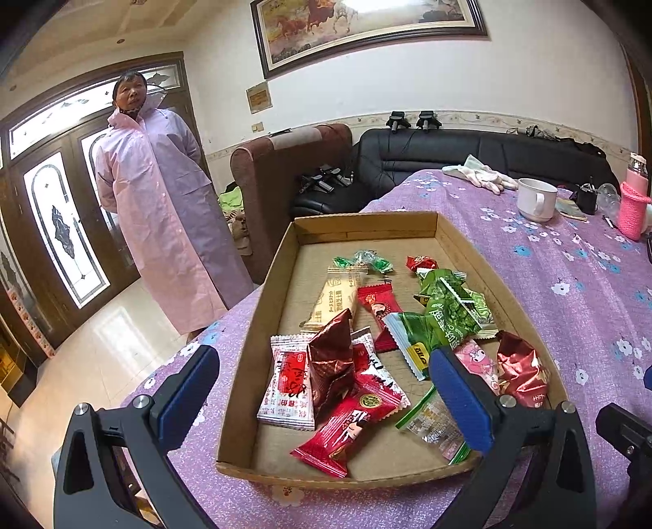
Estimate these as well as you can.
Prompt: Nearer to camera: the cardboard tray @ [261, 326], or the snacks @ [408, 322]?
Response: the snacks

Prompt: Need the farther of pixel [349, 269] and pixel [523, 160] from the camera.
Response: pixel [523, 160]

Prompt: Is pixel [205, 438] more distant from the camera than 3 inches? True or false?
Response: true

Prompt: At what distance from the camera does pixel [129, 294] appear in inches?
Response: 84.9 inches

